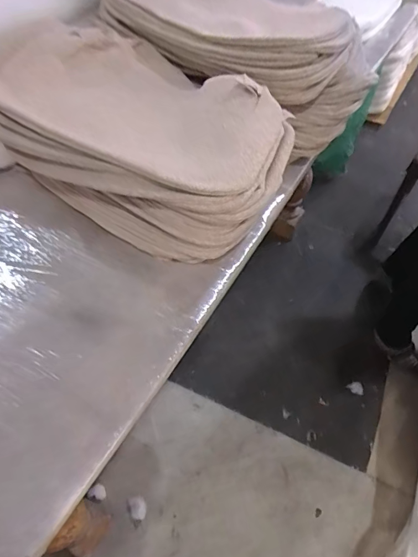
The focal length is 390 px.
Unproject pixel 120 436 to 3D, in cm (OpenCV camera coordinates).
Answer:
(-12.4, 23.1, 55.9)

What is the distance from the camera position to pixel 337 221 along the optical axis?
72.46 inches

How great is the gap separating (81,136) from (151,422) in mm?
964

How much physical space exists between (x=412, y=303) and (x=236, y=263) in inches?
32.53

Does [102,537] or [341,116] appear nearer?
[341,116]

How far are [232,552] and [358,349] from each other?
78.4 centimetres

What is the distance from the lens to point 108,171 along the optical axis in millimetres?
602

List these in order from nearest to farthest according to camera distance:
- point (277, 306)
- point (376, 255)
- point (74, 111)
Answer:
point (74, 111) < point (277, 306) < point (376, 255)

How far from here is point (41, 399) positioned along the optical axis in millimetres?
593

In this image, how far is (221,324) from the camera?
54.75 inches

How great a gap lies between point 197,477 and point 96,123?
1.011 meters

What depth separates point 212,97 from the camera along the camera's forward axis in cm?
66.9

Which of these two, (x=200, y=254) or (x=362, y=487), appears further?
(x=362, y=487)

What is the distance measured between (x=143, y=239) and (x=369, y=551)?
108.3 cm

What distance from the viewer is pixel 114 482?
3.850 ft

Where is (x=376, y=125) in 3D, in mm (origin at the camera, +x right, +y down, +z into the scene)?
(935, -827, 2196)

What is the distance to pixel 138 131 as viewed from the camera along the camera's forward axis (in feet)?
2.138

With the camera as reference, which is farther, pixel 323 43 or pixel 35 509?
pixel 323 43

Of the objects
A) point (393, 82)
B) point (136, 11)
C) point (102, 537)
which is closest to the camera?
point (136, 11)

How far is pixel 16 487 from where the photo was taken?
51.7 cm

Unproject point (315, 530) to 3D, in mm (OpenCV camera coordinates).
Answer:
(319, 750, 1066)

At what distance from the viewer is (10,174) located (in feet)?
2.881

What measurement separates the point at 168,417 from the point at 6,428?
0.780 metres
